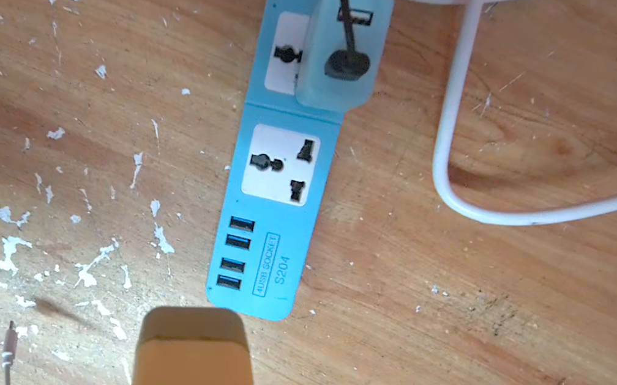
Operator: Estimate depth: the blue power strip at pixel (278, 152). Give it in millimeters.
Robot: approximately 214 millimeters
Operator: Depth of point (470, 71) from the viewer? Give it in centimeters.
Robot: approximately 25.7 centimeters
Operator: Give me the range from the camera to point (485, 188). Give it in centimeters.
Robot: approximately 26.8 centimeters
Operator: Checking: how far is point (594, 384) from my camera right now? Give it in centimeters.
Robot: approximately 29.7 centimeters
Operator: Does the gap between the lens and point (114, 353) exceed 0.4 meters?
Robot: no
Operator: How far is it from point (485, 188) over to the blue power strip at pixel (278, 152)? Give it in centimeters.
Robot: approximately 12.4 centimeters
